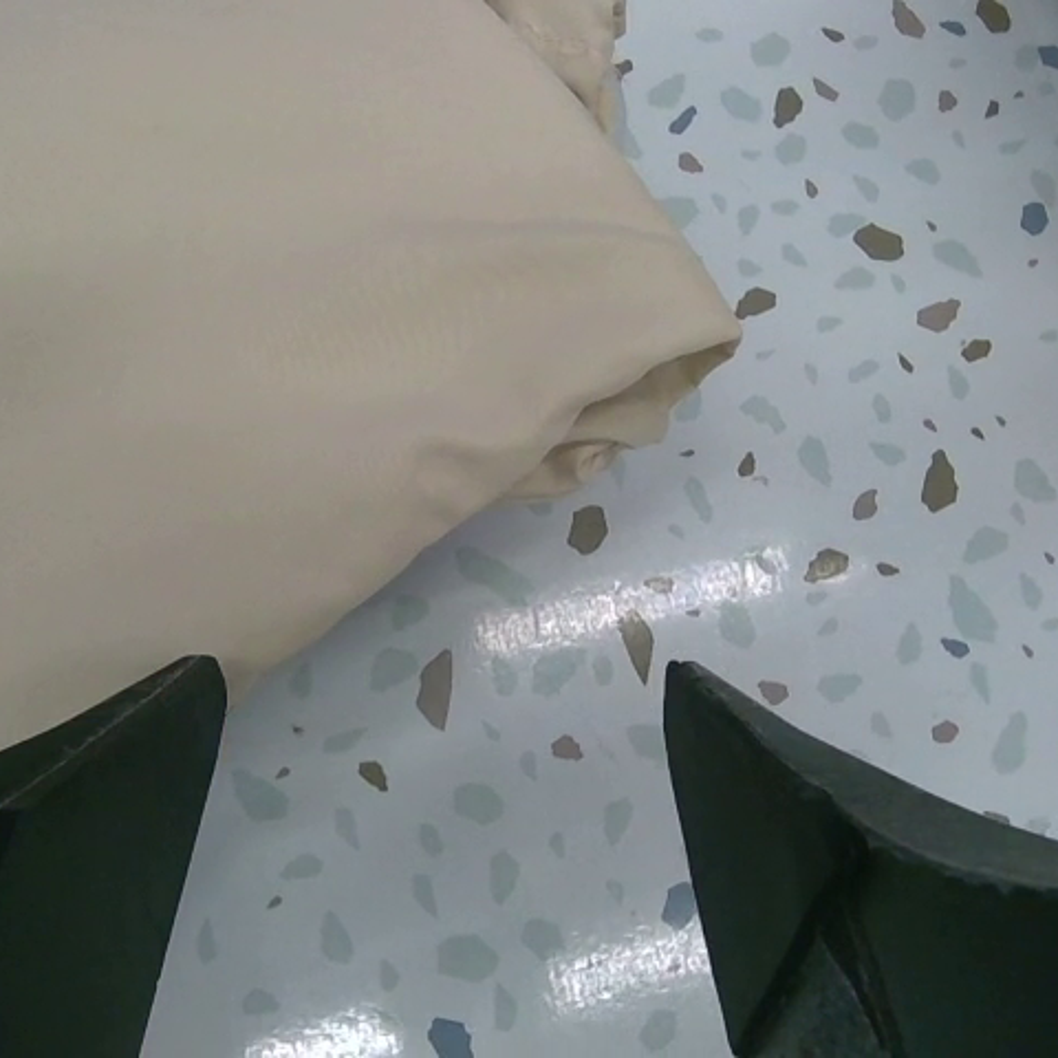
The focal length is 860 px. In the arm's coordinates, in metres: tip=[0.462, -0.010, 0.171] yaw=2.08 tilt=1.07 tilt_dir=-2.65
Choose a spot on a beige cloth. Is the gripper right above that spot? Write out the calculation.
Beige cloth: pixel (177, 307)
Spot straight below the gripper: (439, 705)
Error right in the image ≈ -0.054 m
Error up in the image ≈ 0.072 m
Image right, in the arm's axes = (cos(yaw), sin(yaw)) = (cos(2.08), sin(2.08)) = (-0.487, 0.873)
Image up, in the arm's axes = (-sin(yaw), cos(yaw)) = (-0.873, -0.487)
Move = error right · image right + error up · image up = -0.054 · (-0.487, 0.873) + 0.072 · (-0.873, -0.487) = (-0.037, -0.082) m
Target = tip + move = (0.462, -0.010) + (-0.037, -0.082) = (0.425, -0.092) m
Length of the move = √((-0.037)² + (-0.082)²) = 0.090 m
Lined up (within 0.02 m)? 0.090 ≥ 0.02, so no
